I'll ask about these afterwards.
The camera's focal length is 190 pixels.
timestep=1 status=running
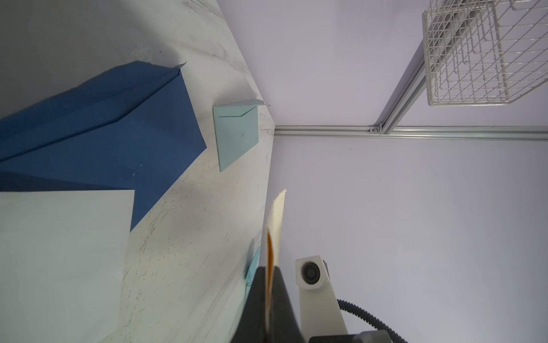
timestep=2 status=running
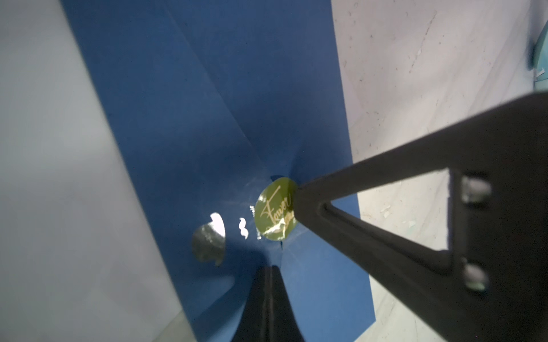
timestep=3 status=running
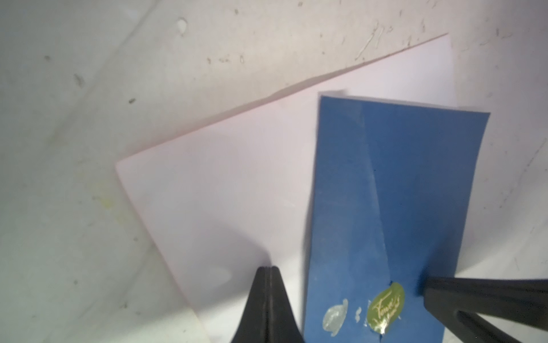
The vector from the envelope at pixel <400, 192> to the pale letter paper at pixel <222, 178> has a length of 3.9 inches.
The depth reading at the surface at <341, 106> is 3.6 inches.
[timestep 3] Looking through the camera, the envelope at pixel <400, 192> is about 4.3 inches away.
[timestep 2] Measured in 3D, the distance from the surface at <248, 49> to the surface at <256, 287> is 3.7 inches.
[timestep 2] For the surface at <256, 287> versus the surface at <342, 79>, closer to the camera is the surface at <256, 287>.
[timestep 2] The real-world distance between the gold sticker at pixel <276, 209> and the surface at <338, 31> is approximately 3.8 inches.
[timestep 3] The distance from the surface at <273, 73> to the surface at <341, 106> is 1.4 inches.
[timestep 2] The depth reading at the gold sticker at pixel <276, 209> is 3.8 inches.
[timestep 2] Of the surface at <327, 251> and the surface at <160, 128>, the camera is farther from the surface at <327, 251>.
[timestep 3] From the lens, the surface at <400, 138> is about 4.1 inches away.
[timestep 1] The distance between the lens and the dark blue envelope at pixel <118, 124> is 7.0 inches.
